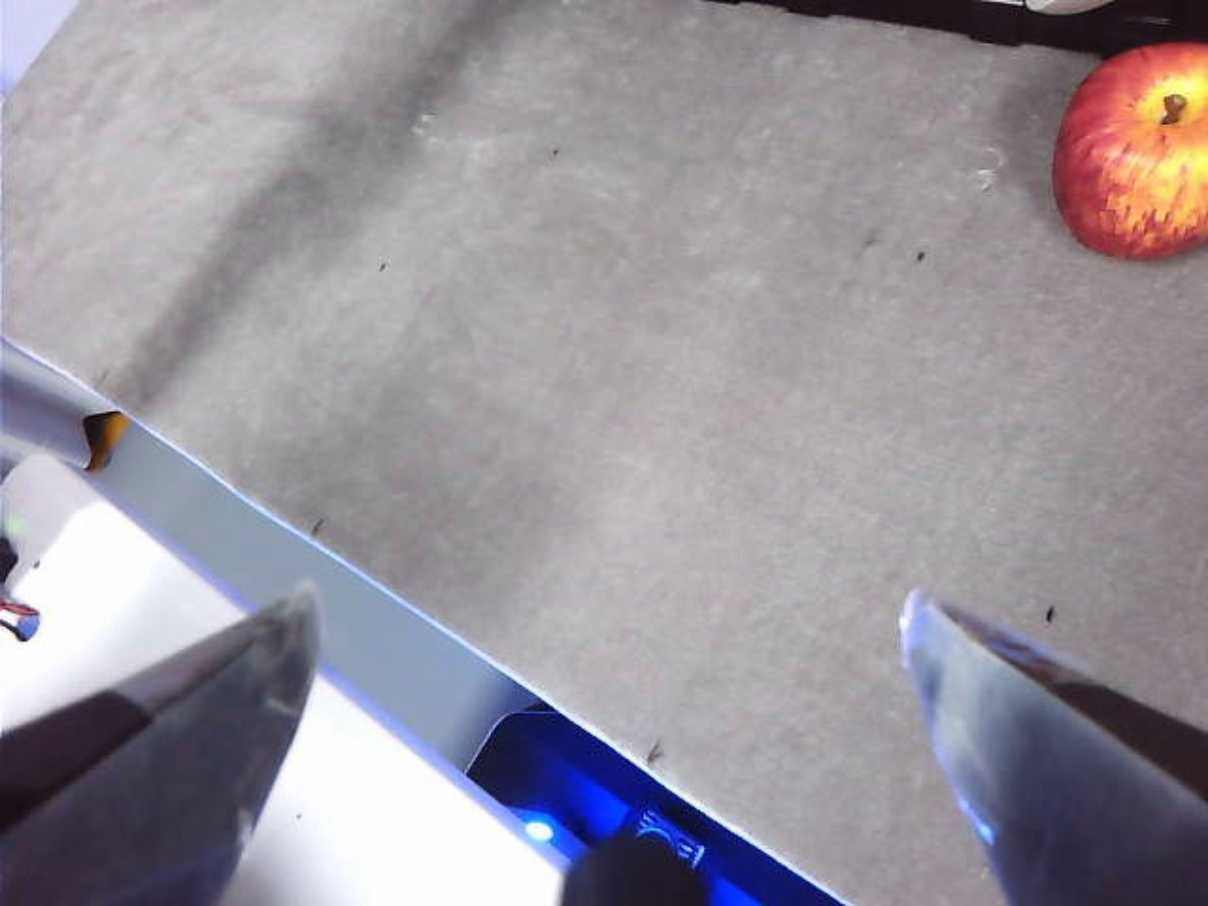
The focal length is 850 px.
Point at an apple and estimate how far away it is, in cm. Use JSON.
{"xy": [1133, 146], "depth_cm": 30.6}
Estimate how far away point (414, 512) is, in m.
0.434
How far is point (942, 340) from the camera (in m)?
0.371
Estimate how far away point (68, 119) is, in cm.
68.1
